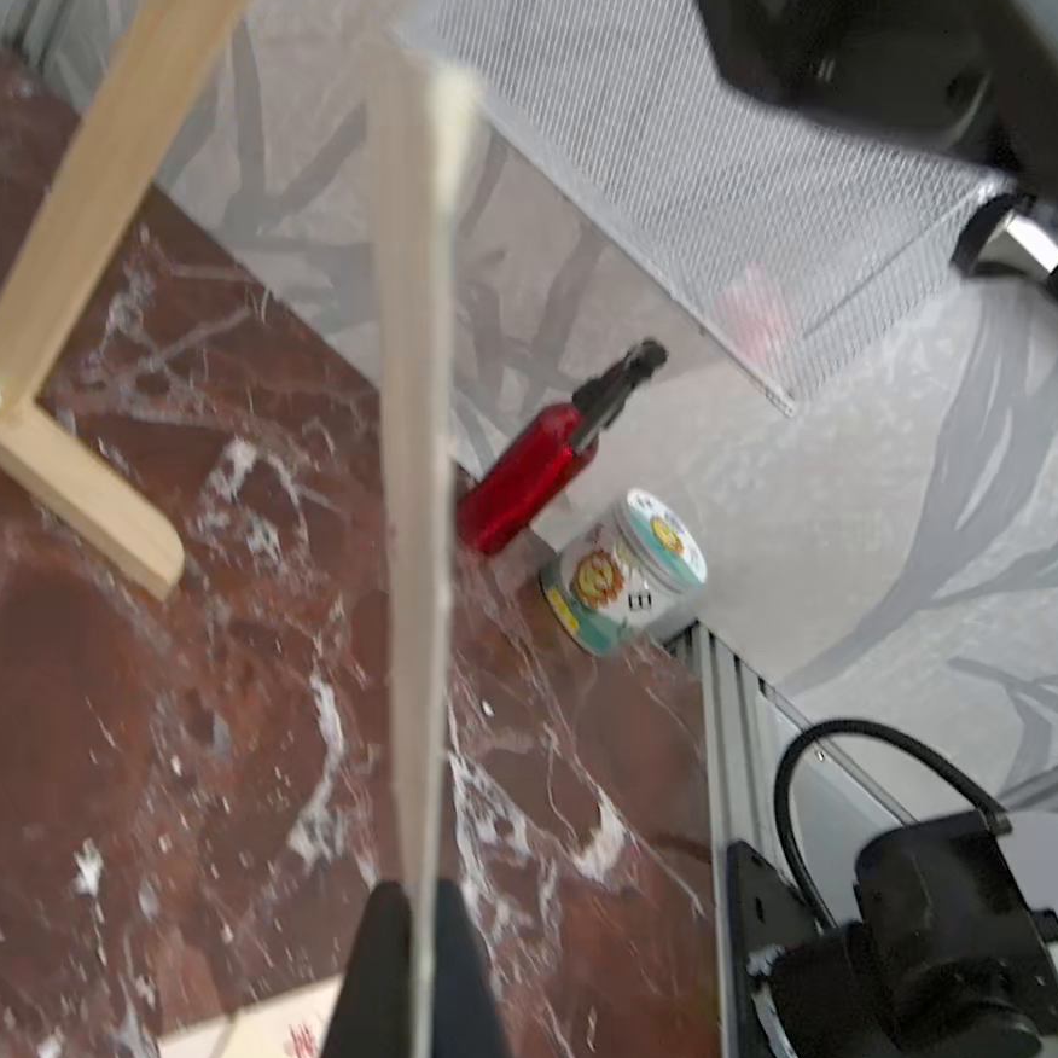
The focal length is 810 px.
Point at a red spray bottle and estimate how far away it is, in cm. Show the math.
Position in the image: (551, 451)
Edges: (461, 540), (658, 343)
Apparent size = sqrt((658 - 461)^2 + (540 - 343)^2) = 279 px
Actual size: about 18.7 cm
Depth = focal length * actual size / apparent size = 810 * 18.7 / 279 = 54.3 cm
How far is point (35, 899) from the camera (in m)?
0.266
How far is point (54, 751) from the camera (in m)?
0.301
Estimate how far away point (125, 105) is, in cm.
29.0
